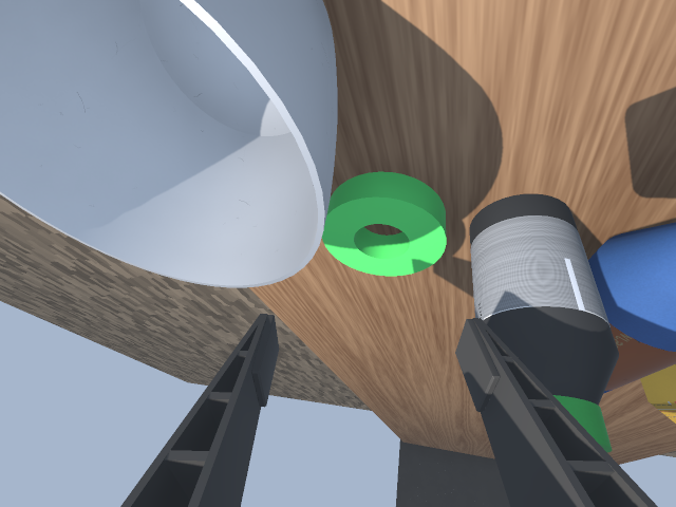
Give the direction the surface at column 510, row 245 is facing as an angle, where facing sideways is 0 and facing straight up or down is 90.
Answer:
0°.
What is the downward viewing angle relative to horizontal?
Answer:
35°.
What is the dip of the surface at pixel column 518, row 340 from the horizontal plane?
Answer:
60°.
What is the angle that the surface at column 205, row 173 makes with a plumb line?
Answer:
11°.
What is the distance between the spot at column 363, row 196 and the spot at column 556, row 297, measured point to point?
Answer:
91mm.
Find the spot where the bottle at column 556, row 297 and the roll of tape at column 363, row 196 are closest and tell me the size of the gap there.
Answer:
14mm.
